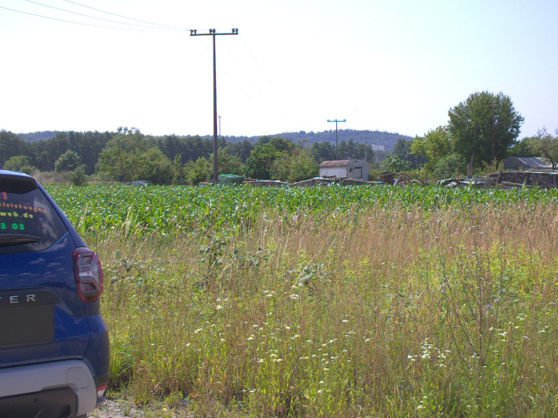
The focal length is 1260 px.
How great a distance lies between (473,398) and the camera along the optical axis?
7.21 m

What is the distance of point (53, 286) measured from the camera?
5.66 meters

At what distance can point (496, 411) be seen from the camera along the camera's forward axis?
7.05m

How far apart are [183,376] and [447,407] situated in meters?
2.36

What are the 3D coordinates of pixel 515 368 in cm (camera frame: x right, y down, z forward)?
(142, 95, 759)

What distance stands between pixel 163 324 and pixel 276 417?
1886 mm

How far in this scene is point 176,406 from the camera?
334 inches

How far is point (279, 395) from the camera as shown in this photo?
797 cm

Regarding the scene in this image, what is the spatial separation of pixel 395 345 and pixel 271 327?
3.02 feet

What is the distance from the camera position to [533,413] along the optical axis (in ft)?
23.0

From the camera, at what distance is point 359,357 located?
803cm

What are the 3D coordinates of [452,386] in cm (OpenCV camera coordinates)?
(101, 103, 738)

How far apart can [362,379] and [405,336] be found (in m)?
0.62

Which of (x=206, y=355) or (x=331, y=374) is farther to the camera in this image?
(x=206, y=355)

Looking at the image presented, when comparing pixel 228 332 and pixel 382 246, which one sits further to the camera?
pixel 382 246

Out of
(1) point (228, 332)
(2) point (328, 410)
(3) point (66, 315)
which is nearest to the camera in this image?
(3) point (66, 315)

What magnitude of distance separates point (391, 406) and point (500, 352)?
29.2 inches

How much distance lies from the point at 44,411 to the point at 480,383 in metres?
2.67

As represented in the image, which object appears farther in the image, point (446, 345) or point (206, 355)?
point (206, 355)

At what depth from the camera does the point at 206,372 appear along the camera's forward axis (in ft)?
28.4

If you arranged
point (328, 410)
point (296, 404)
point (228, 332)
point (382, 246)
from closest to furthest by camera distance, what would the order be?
point (328, 410), point (296, 404), point (228, 332), point (382, 246)

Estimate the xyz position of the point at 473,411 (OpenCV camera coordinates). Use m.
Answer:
(1.11, 1.15, 7.20)

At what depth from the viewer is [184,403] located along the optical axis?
27.8 feet
